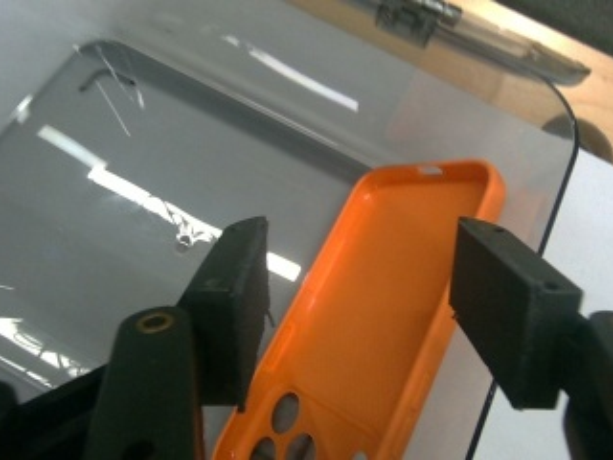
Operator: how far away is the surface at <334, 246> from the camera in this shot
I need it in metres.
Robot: Somewhere near 0.196 m.
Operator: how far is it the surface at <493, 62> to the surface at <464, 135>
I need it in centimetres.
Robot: About 10.0 cm.
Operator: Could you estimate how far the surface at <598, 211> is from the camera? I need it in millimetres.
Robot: Roughly 222 mm from the viewpoint.
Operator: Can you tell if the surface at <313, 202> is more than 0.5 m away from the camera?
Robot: nope
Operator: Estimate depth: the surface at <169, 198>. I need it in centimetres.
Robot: That's 21.0 cm.
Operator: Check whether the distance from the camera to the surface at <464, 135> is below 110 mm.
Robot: nope
